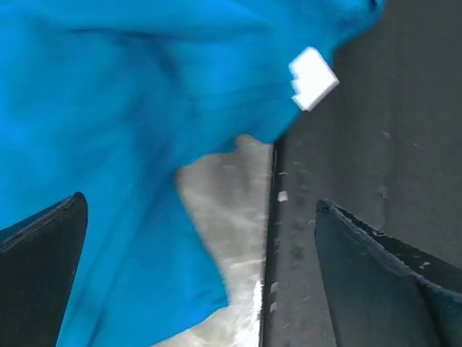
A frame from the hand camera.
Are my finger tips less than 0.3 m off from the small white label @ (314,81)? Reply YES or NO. YES.
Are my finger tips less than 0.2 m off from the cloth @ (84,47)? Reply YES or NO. YES.
